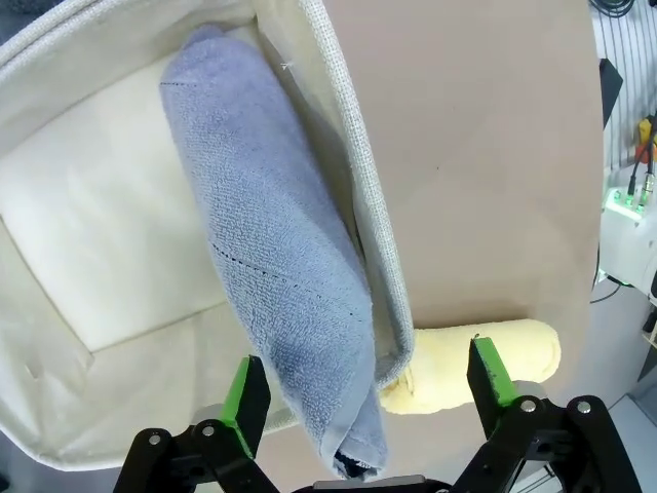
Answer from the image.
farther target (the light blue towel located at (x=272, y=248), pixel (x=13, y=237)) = pixel (x=13, y=237)
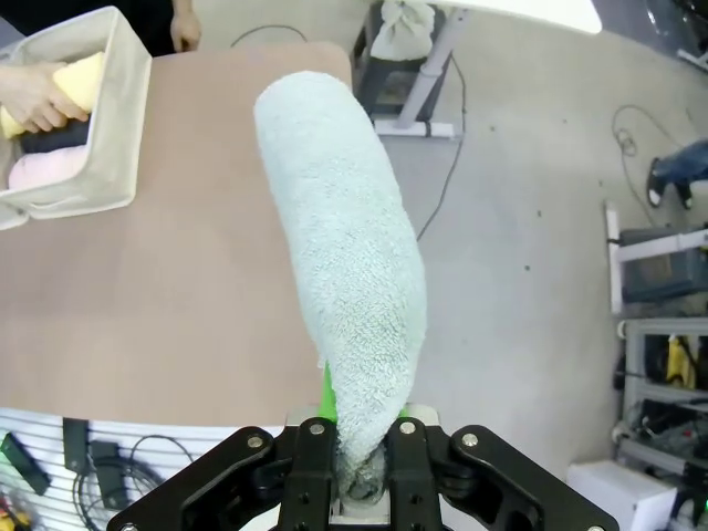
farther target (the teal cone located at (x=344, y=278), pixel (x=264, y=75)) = pixel (x=264, y=75)
